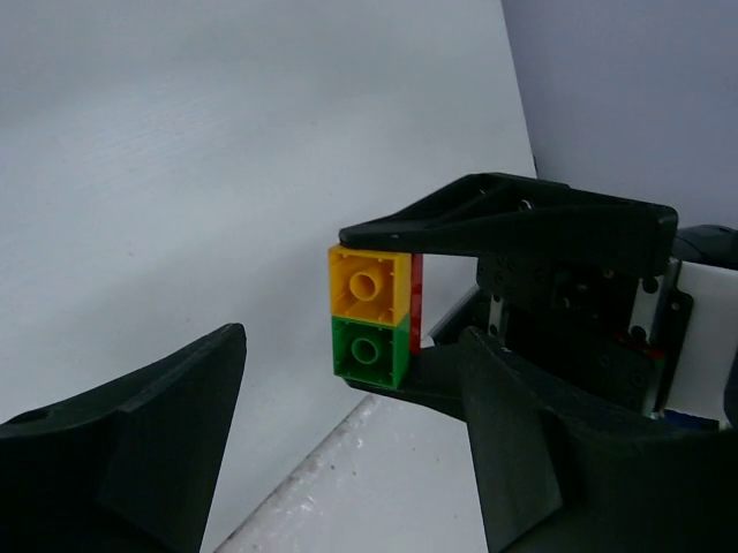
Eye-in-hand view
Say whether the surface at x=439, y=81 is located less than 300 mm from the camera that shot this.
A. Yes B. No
B
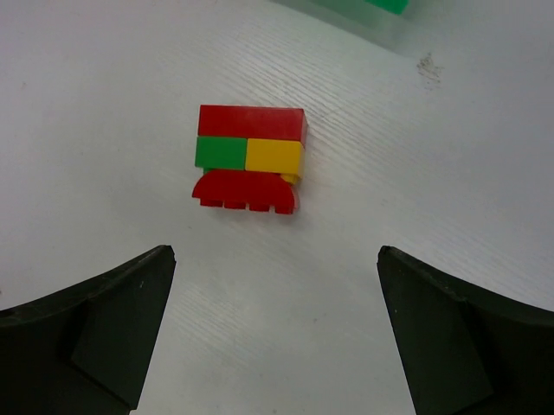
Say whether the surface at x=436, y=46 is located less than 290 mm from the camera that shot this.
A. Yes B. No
A
